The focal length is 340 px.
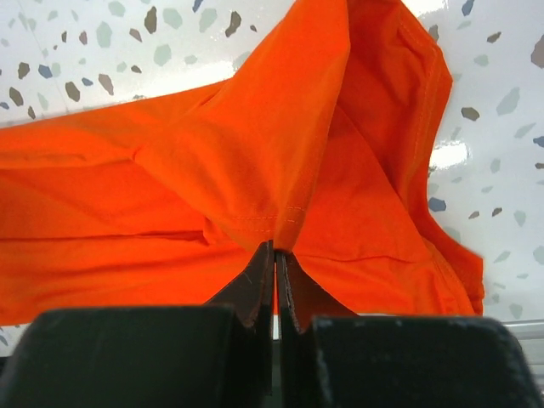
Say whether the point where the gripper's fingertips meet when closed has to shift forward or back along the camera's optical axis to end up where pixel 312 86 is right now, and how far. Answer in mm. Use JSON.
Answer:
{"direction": "forward", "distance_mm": 66}

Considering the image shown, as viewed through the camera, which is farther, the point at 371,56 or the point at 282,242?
the point at 371,56

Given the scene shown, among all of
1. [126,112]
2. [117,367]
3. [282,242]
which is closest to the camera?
[117,367]

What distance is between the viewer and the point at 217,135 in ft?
0.858

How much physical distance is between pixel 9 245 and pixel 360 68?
45.8 cm

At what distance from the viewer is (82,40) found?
0.300 m

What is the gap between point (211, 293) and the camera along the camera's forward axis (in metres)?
0.366

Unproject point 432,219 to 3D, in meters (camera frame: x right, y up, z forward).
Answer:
(0.129, -0.009, 0.279)

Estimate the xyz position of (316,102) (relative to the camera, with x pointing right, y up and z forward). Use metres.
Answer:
(0.024, 0.068, 0.211)

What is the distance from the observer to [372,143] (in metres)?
0.268

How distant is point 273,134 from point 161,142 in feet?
0.359

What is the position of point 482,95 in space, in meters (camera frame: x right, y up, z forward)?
(0.149, 0.083, 0.243)

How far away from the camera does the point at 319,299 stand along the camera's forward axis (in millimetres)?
83

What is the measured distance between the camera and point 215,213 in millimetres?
267

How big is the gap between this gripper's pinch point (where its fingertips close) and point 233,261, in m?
0.203

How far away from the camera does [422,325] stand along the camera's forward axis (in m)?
0.032

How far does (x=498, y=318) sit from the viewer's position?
0.988ft

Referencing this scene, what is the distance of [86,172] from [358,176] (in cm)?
27.9

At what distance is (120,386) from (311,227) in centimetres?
28.1

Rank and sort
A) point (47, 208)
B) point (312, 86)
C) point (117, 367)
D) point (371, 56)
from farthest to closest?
1. point (47, 208)
2. point (371, 56)
3. point (312, 86)
4. point (117, 367)

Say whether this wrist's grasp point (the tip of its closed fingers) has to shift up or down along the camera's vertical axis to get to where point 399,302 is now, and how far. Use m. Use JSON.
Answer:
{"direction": "down", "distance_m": 0.067}

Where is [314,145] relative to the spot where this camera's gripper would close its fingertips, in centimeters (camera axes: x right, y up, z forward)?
(2.3, 5.6, 5.2)

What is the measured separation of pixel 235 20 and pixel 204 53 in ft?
0.121

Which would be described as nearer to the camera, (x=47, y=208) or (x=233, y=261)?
(x=233, y=261)

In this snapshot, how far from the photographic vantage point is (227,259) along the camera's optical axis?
0.345 m

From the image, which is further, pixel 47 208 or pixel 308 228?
pixel 47 208

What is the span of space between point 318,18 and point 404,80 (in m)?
0.082
